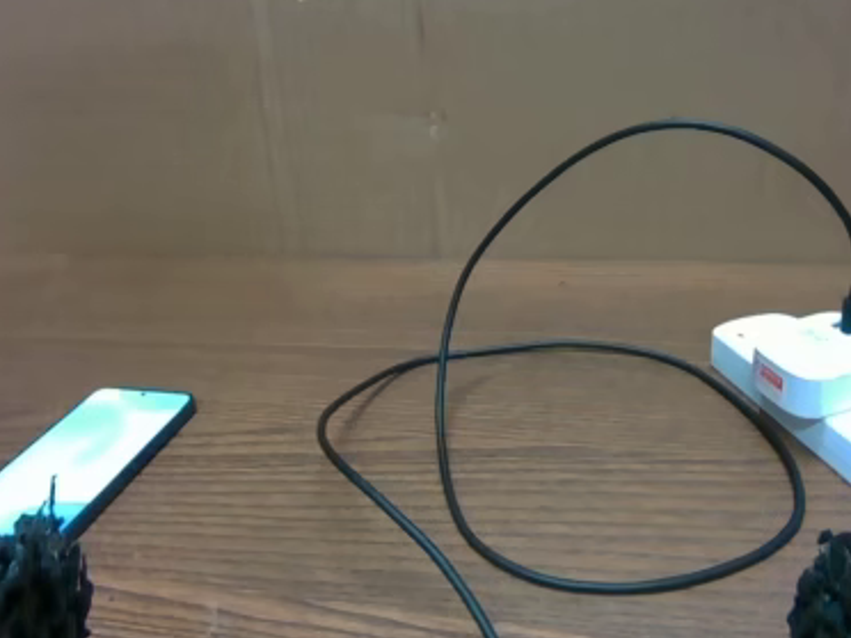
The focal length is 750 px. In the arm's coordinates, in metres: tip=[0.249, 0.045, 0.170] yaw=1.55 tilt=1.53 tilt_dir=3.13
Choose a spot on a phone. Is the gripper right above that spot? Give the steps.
Phone: pixel (97, 447)
Spot straight below the gripper: below the picture
Gap right in the picture ≈ -0.224 m
Gap up in the picture ≈ 0.269 m
Picture right, in the arm's axes = (cos(yaw), sin(yaw)) = (cos(1.55), sin(1.55)) = (0.021, 1.000)
Picture up, in the arm's axes = (-sin(yaw), cos(yaw)) = (-1.000, 0.021)
Move = gap right × picture right + gap up × picture up = -0.224 × (0.021, 1.000) + 0.269 × (-1.000, 0.021) = (-0.274, -0.218) m
Target = tip + move = (0.249, 0.045) + (-0.274, -0.218) = (-0.025, -0.173) m
Distance to move = √((-0.274)² + (-0.218)²) = 0.350 m
Lined up (within 0.02 m)? 0.350 ≥ 0.02, so no
